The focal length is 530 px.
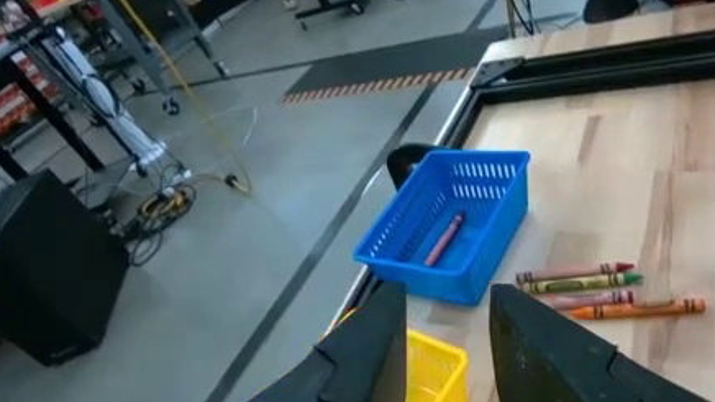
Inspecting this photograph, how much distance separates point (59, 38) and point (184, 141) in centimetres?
90.9

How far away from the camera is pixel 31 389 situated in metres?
2.153

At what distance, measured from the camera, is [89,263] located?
7.730 feet

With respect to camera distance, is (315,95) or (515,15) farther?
(315,95)

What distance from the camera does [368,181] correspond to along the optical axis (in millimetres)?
2286

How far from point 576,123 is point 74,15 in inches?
189.74

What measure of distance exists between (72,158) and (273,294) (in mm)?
2666

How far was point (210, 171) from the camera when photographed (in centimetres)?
306.4

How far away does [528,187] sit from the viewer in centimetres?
52.2

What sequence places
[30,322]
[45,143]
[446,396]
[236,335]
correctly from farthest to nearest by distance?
[45,143], [30,322], [236,335], [446,396]

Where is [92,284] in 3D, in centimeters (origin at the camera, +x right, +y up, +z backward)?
(-110.4, -35.3, -230.7)

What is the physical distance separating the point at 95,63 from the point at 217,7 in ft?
5.631

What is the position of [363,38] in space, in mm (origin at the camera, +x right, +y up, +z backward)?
(49, 1131, -3744)

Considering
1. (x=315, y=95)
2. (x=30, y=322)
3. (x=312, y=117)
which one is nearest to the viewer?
(x=30, y=322)

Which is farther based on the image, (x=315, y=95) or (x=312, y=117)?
(x=315, y=95)

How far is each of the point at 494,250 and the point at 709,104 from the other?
0.906 feet

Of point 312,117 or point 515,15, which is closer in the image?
point 515,15

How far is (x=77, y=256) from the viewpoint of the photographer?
229.8 cm

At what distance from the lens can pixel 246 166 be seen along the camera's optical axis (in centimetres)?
292.7

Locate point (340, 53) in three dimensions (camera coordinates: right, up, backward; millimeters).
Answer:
(-109, 1010, -3691)

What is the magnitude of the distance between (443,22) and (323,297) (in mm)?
2219

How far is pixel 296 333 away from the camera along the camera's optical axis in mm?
1745

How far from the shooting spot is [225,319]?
1.977 m
